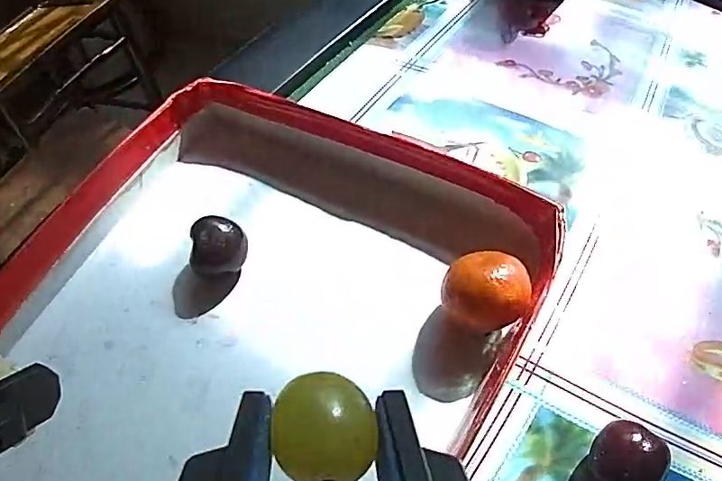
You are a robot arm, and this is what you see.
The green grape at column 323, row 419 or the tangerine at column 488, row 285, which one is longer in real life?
The tangerine
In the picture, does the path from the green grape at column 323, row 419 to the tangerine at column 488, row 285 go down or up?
Up
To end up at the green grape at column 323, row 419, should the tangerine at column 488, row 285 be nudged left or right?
Left
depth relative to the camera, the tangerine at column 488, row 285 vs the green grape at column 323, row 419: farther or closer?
Farther
